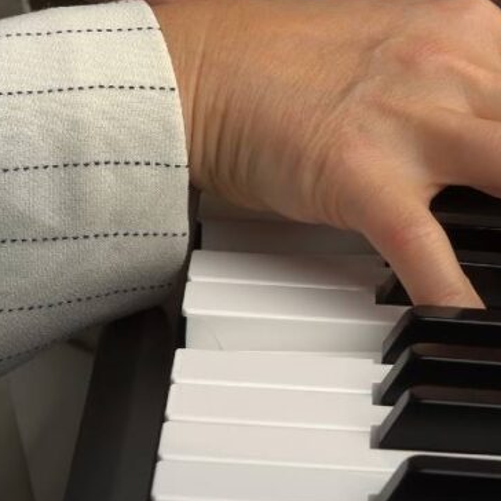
depth at the spot at pixel 120,203:
64 cm
the white piano key at 274,446 z-depth:
59 cm
the spot at pixel 381,152 depth estimate:
64 cm
depth to the spot at pixel 134,190:
64 cm
